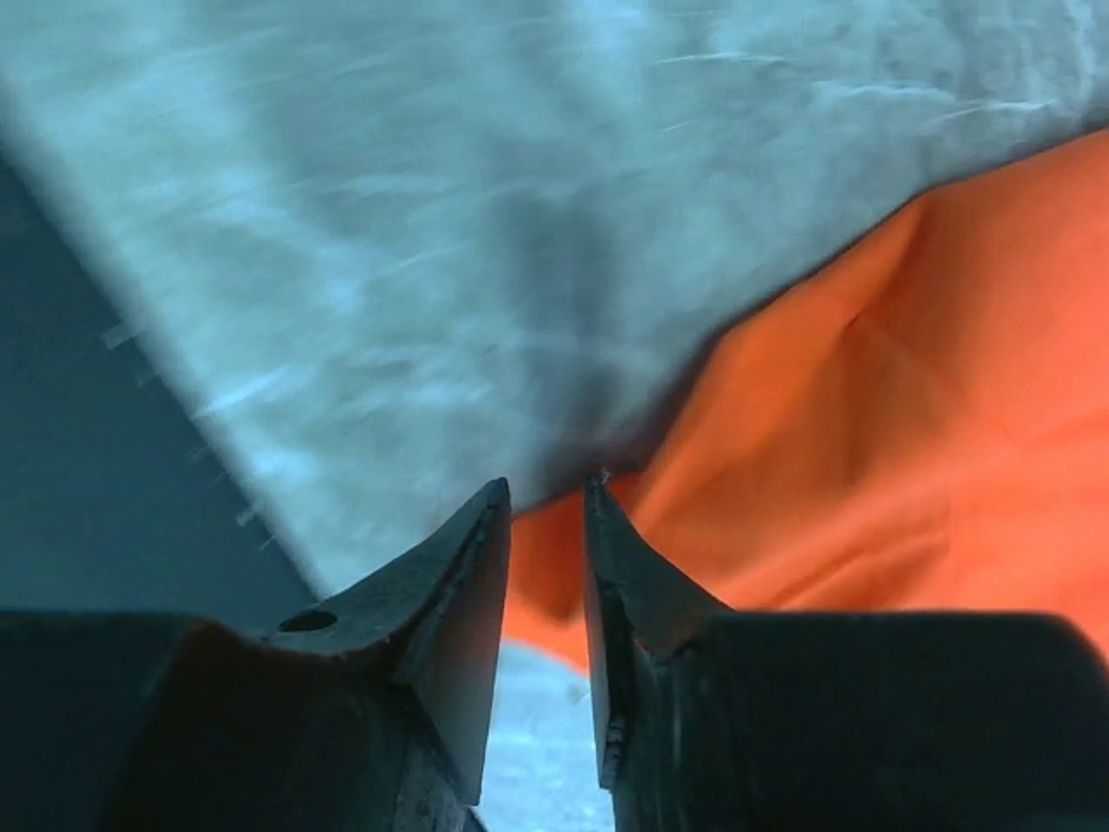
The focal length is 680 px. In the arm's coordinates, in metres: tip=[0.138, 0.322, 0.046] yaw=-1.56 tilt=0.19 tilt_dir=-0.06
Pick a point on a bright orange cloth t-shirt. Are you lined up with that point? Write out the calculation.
Bright orange cloth t-shirt: at (888, 442)
Where the gripper would land: (547, 404)
Error right in the picture ≈ 0.068 m
Error up in the picture ≈ 0.018 m (measured in the arm's xy plane; from this camera angle, the point appears below the landing spot)
Picture right, in the arm's axes = (cos(yaw), sin(yaw)) = (cos(-1.56), sin(-1.56)) = (0.011, -1.000)
Picture up, in the arm's axes = (-sin(yaw), cos(yaw)) = (1.000, 0.011)
Move = error right × picture right + error up × picture up = 0.068 × (0.011, -1.000) + 0.018 × (1.000, 0.011) = (0.019, -0.068) m
Goal = tip + move = (0.138, 0.322) + (0.019, -0.068) = (0.157, 0.254) m
Distance to move = √(0.019² + (-0.068)²) = 0.071 m
Lined up (within 0.02 m)? 0.071 ≥ 0.02, so no
